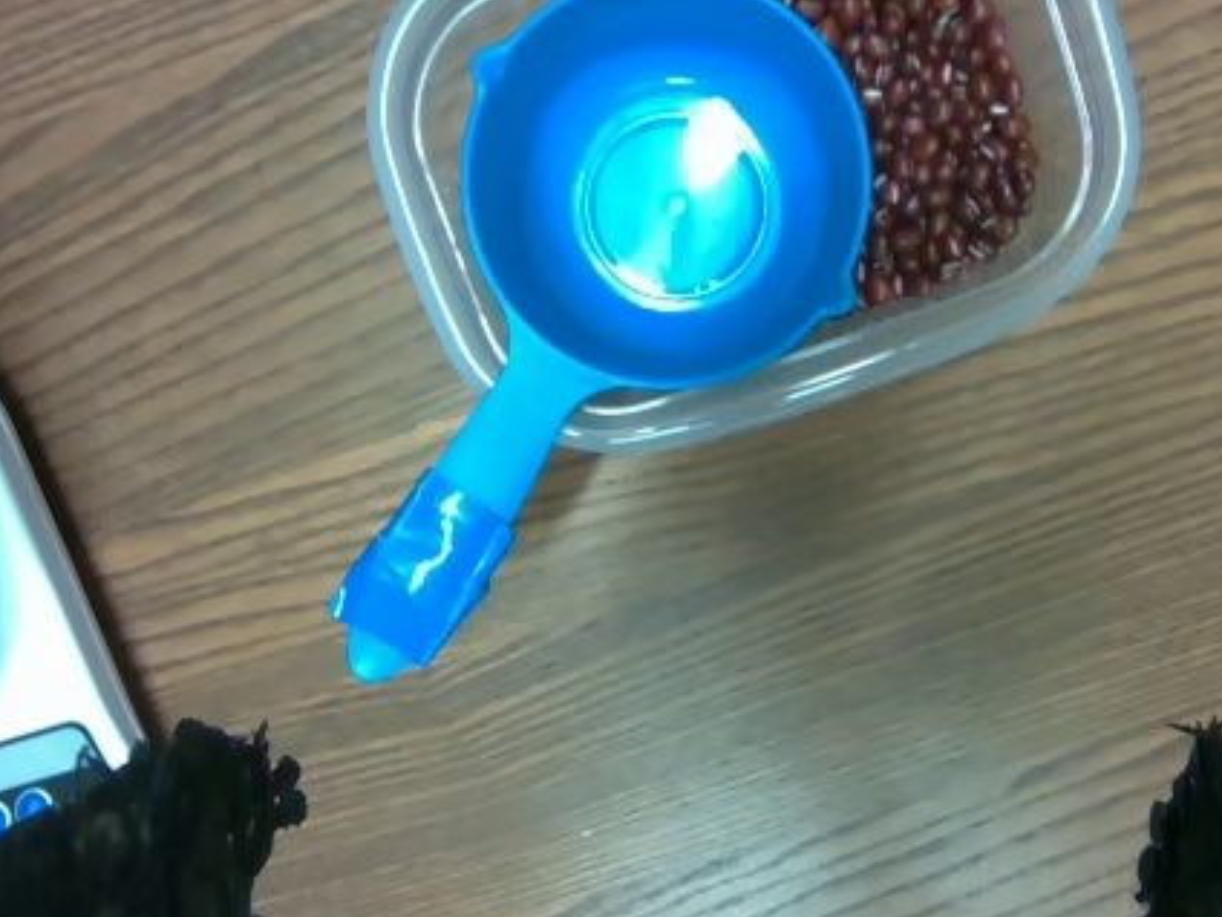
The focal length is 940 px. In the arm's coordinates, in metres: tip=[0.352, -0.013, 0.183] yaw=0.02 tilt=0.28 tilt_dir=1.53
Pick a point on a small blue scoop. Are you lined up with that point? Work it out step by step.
Small blue scoop: pixel (667, 136)
Going straight down, the gripper lands at: (720, 465)
Error right in the picture: about -0.013 m
Error up in the picture: about 0.087 m
Picture right, in the arm's axes = (cos(yaw), sin(yaw)) = (cos(0.02), sin(0.02)) = (1.000, 0.020)
Picture up, in the arm's axes = (-sin(yaw), cos(yaw)) = (-0.020, 1.000)
Move = error right * picture right + error up * picture up = -0.013 * (1.000, 0.020) + 0.087 * (-0.020, 1.000) = (-0.015, 0.087) m
Target = tip + move = (0.352, -0.013) + (-0.015, 0.087) = (0.337, 0.074) m
Distance to move = sqrt((-0.015)^2 + 0.087^2) = 0.088 m
Lined up (within 0.02 m)? 0.088 >= 0.02, so no
